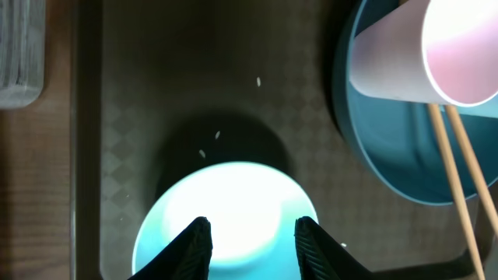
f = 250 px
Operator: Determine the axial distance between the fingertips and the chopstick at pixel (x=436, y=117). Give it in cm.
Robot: 12.0 cm
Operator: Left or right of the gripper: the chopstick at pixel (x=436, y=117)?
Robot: right
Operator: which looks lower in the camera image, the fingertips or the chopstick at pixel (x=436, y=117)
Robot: the fingertips
